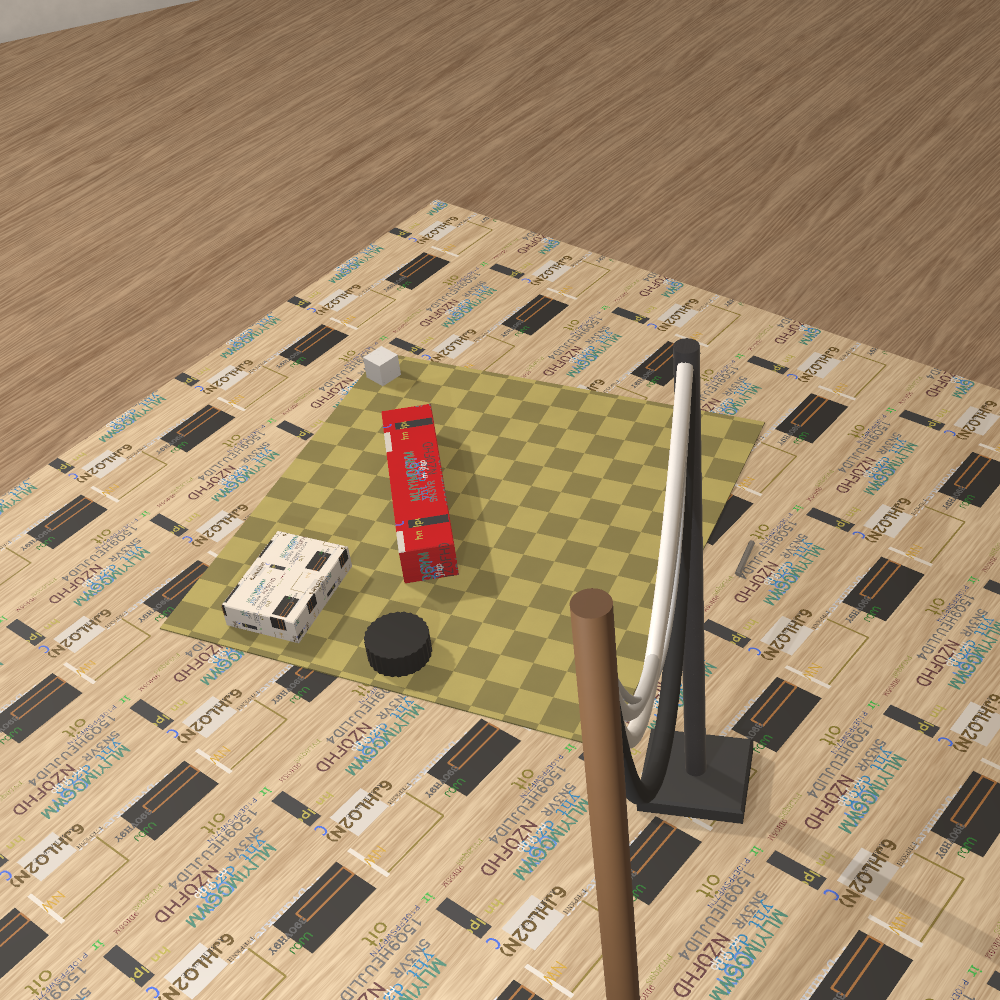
Looking at the box at (287, 586) and the block at (382, 366), the camera sits closer to the box.
When the surface at (433, 562) and the surface at (682, 789) are compared by camera distance, the farther is the surface at (433, 562).
Seen from the camera, the cap at (398, 644) lies at a depth of 1.23 metres.
Along the camera's viewing axis, the surface at (679, 673) is 0.93 metres out.
